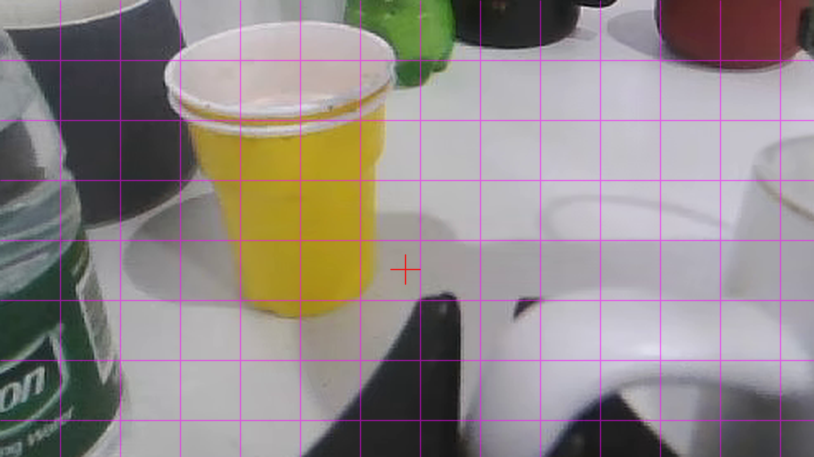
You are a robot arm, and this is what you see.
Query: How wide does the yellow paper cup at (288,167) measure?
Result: 56 mm
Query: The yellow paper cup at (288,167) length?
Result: 101 mm
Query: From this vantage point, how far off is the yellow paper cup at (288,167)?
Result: 241 mm
